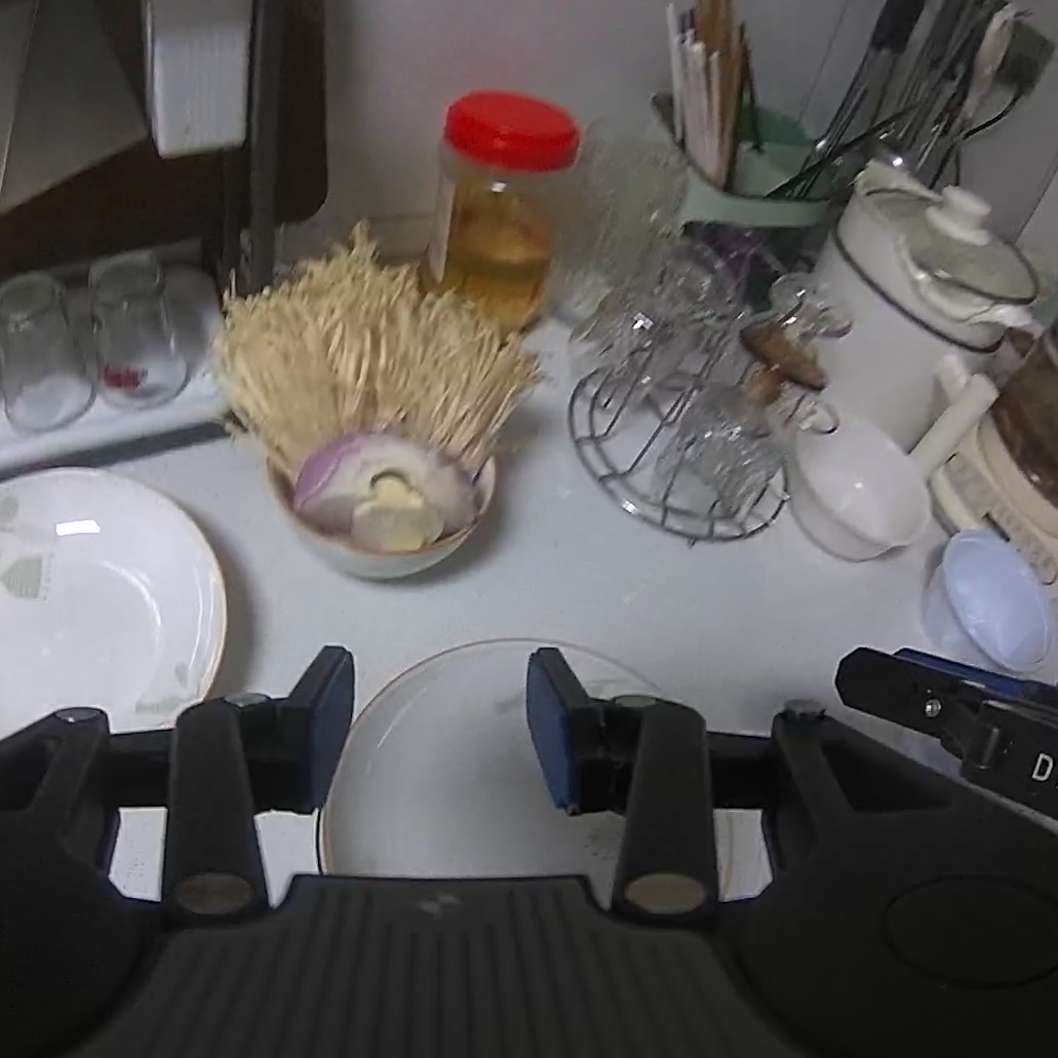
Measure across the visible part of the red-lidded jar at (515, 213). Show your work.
Physical size ≈ 8.6 cm
Opposite edges: (438, 196), (558, 223)
Apparent size = √((558 - 438)² + (223 - 196)²) = 123 px
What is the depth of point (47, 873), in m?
0.057
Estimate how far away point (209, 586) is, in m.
0.370
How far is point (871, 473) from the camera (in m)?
0.530
